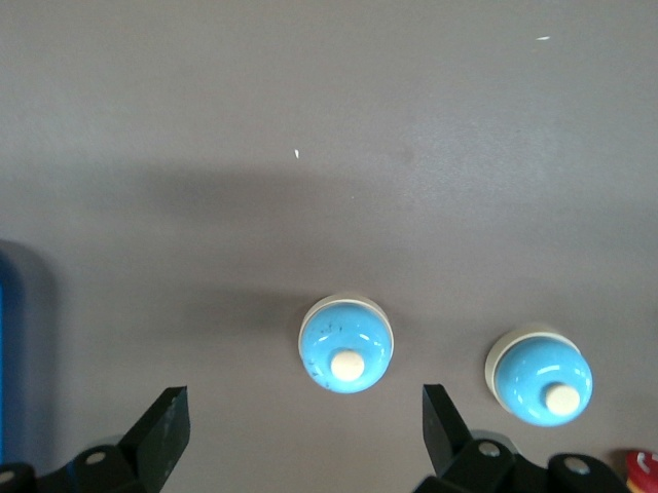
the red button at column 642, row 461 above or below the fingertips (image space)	below
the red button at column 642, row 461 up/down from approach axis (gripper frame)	104 mm down
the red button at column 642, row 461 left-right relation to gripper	right
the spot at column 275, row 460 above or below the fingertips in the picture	below
